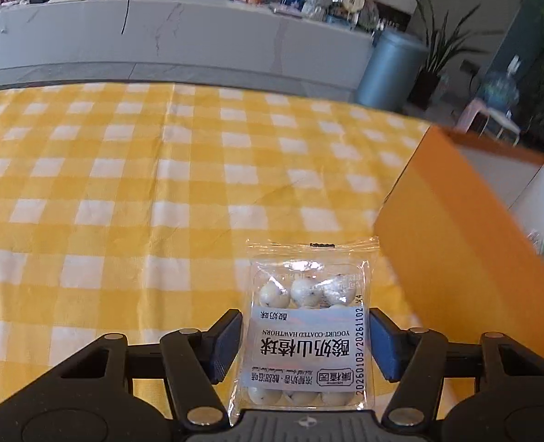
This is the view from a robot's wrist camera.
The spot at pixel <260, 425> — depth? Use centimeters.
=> 5.7cm from the camera.
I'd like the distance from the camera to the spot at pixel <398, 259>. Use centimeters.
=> The camera is 26.1cm from the spot at pixel <398, 259>.
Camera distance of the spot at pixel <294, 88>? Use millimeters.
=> Looks like 1449mm.
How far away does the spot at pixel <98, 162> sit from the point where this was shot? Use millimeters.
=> It's 276mm away.
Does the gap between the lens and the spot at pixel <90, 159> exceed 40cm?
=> No
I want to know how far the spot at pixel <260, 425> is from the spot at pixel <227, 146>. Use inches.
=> Around 11.8in, point to point.
